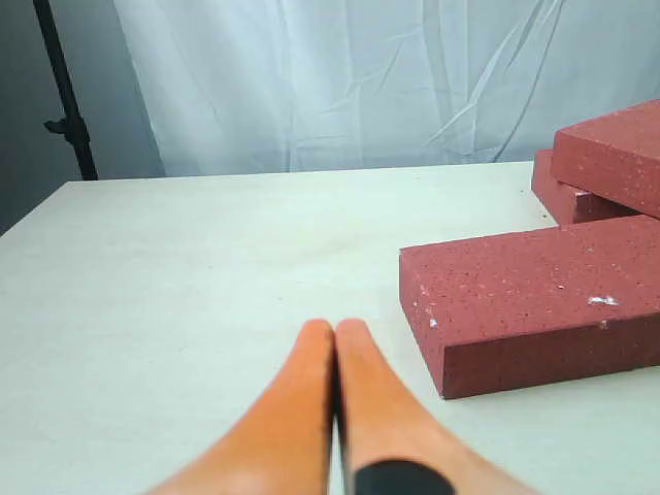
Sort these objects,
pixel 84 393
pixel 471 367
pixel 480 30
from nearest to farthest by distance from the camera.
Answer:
1. pixel 471 367
2. pixel 84 393
3. pixel 480 30

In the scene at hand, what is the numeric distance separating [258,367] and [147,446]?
89 millimetres

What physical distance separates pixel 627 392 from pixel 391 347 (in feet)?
0.518

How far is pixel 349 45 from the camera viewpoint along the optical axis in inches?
26.50

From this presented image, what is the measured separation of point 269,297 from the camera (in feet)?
1.494

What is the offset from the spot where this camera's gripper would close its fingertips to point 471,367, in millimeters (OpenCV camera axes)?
(91, 60, 209)

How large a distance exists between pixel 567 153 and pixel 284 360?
0.334 meters

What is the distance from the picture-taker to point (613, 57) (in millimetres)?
670

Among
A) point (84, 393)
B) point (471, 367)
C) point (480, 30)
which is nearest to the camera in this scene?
point (471, 367)

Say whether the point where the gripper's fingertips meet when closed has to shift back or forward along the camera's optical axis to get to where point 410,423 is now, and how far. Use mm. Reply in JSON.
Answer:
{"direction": "back", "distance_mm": 45}

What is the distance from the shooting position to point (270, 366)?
38.0 centimetres

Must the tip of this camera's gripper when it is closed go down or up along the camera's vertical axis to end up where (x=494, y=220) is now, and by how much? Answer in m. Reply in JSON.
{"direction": "up", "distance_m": 0.036}

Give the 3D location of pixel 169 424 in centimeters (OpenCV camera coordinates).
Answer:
(-10.5, 13.3, 34.1)

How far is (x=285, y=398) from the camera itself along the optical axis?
0.269 ft

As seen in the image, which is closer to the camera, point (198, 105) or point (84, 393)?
point (84, 393)

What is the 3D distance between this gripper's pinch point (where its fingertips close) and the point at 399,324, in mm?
301

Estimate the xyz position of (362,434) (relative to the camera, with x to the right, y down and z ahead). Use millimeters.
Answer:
(5, 29, 72)

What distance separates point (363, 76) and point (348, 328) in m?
0.623

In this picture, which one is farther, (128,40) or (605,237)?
(128,40)

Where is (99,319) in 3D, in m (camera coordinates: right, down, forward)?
(-0.199, 0.082, 0.445)

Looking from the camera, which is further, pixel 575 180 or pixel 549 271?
pixel 575 180

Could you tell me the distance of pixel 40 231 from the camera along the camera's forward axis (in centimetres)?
60.2

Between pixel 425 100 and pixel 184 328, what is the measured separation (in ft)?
1.499

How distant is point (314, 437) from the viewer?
7.1 cm

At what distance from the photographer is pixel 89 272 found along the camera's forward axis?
51.4 centimetres

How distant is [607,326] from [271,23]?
0.532 metres

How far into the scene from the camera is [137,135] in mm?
765
